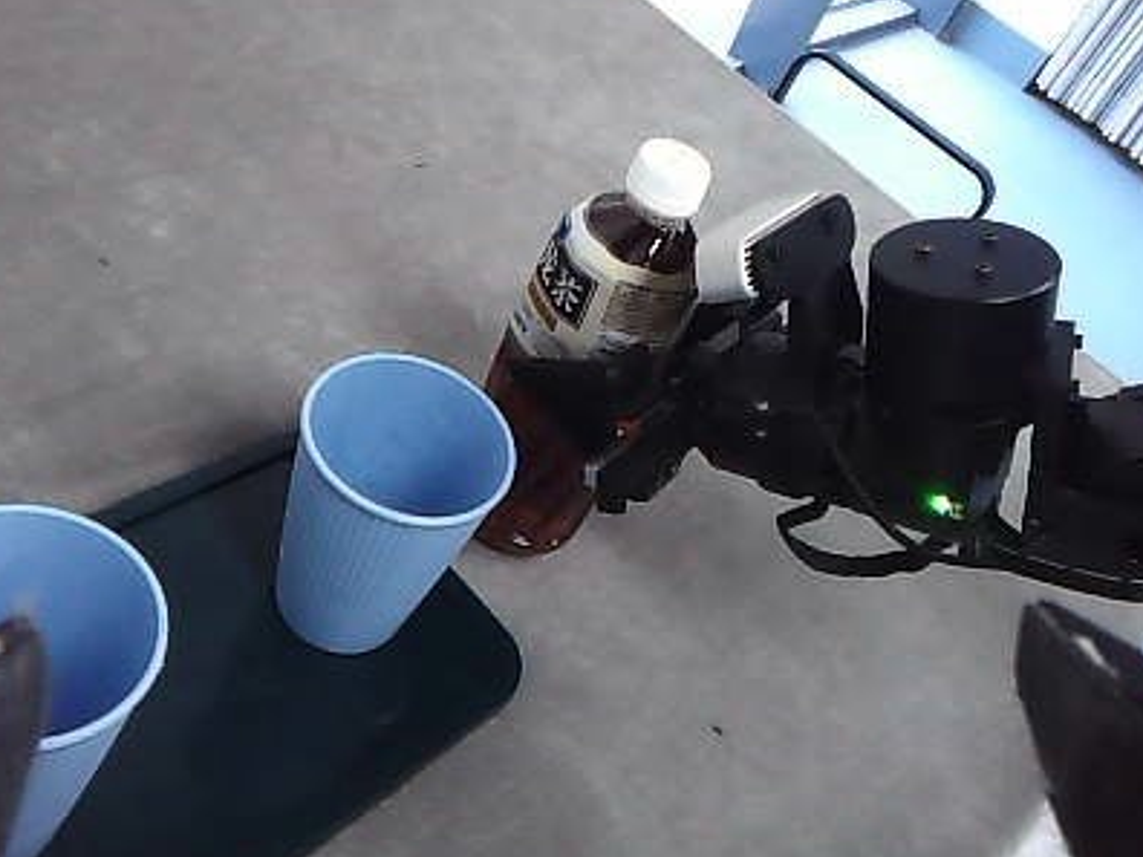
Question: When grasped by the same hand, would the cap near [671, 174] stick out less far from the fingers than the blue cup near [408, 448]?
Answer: Yes.

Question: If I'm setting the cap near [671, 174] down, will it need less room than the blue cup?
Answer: Yes.

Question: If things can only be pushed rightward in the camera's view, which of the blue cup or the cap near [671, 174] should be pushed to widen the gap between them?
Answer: The cap.

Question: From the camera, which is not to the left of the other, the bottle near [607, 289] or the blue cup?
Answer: The bottle.

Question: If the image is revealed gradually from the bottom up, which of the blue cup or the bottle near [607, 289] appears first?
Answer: The blue cup.

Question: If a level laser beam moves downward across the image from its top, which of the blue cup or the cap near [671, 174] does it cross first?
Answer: The cap.

